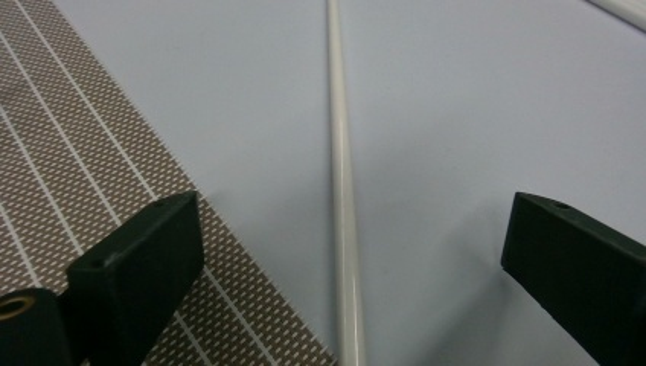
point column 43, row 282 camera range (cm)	9.4
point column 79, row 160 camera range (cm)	11.3
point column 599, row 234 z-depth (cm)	6.4
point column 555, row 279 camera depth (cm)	7.2
